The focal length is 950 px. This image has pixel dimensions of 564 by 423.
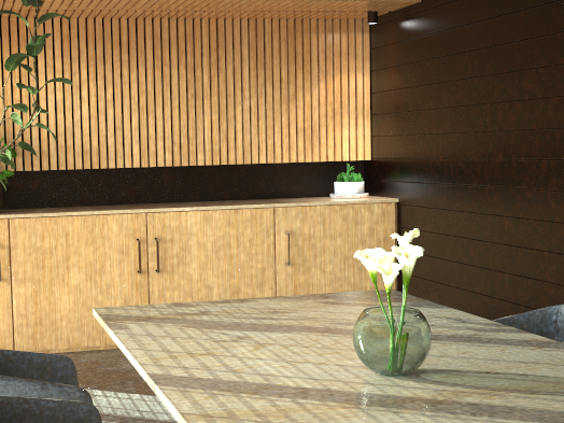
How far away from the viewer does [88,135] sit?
354 inches

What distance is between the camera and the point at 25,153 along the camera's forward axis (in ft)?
28.9

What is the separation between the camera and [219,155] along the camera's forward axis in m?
9.41

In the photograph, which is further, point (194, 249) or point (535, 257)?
point (194, 249)

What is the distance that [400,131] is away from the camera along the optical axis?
9.27 metres

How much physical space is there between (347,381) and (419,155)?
5.56 metres

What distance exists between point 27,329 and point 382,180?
3.83m

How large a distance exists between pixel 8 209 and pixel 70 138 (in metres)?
0.92

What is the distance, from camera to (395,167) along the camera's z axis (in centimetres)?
940

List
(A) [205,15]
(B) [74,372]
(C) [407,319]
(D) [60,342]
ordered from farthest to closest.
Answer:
1. (A) [205,15]
2. (D) [60,342]
3. (B) [74,372]
4. (C) [407,319]

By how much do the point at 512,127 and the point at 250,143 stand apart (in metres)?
3.06

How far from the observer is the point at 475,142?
26.2 ft

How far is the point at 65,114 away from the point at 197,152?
4.39ft

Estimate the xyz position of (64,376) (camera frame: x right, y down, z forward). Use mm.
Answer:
(-1040, 788, 4474)

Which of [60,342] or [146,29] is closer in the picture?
[60,342]

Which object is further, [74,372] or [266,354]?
[74,372]

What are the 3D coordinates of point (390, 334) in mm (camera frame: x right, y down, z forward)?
(394, 451, 3561)

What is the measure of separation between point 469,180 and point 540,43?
141cm

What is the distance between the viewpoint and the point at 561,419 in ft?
10.1

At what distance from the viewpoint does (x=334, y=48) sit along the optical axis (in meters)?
9.73

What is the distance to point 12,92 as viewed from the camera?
8.93 m

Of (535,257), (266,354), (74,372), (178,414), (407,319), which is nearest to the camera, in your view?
(178,414)

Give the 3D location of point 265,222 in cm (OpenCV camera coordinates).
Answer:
(-16, 10, 897)
